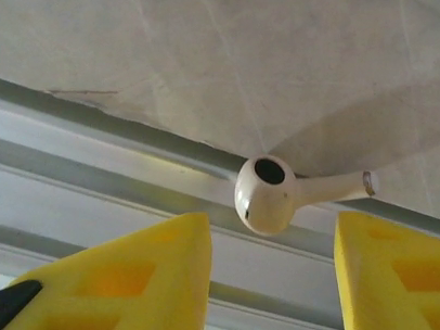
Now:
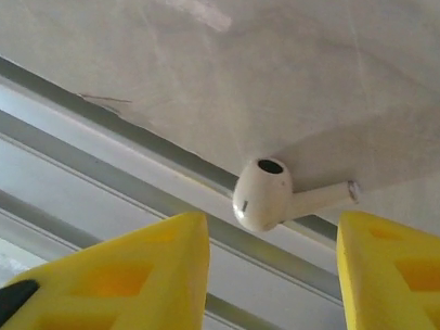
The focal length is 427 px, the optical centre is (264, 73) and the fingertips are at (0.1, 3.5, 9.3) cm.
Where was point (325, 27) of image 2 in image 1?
out of view
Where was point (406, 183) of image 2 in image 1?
out of view
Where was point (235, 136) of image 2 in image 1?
[252, 116]
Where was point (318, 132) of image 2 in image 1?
[351, 100]
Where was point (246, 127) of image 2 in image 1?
[265, 104]
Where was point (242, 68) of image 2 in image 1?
[256, 35]
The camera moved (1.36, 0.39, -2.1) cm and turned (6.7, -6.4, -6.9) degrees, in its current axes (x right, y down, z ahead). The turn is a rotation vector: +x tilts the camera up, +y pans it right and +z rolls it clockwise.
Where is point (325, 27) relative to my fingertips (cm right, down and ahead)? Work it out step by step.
In image 1: out of view, so can't triangulate
Depth by eye ~ 9.8 cm
Right of the camera = (x - centre x) * depth / focal length = (325 - 264) * 9.8 / 427 = 1.4 cm
Down from the camera = (y - centre y) * depth / focal length = (27 - 73) * 9.8 / 427 = -1.1 cm
Offset = (right, down, depth) - fingertips = (1.4, -1.1, 9.8) - (0.1, 3.5, 9.3) = (1.3, -4.6, 0.5) cm
Between the fingers? no
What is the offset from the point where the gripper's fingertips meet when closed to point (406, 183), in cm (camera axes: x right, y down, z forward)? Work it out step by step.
In image 1: out of view, so can't triangulate
Depth by eye ~ 10.9 cm
Right of the camera = (x - centre x) * depth / focal length = (406 - 264) * 10.9 / 427 = 3.6 cm
Down from the camera = (y - centre y) * depth / focal length = (183 - 73) * 10.9 / 427 = 2.8 cm
Offset = (right, down, depth) - fingertips = (3.6, 2.8, 10.9) - (0.1, 3.5, 9.3) = (3.5, -0.7, 1.6) cm
Between the fingers? no
